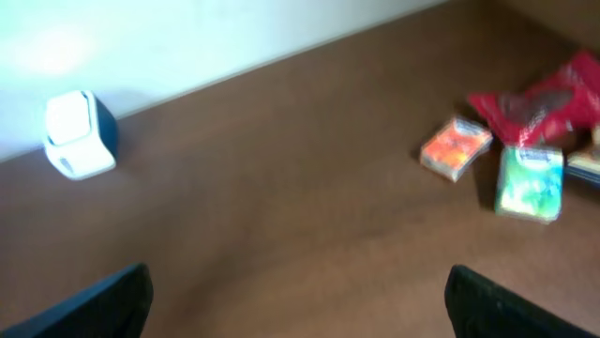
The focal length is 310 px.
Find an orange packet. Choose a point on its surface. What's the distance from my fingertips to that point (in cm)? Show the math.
Where the fingertips would meet: pixel (296, 279), depth ≈ 9.5 cm
Orange packet: pixel (456, 148), depth ≈ 38.1 cm
Ahead = object depth − fingertip depth = 38.1 − 9.5 = 28.6 cm
Right of the fingertips ≈ 20.0 cm
Down from the fingertips ≈ -5.9 cm
Distance = √(ahead² + right² + down²) = √(28.6² + 20.0² + (-5.9)²) = 35.4 cm
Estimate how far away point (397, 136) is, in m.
0.45
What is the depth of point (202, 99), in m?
0.59
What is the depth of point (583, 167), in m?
0.32
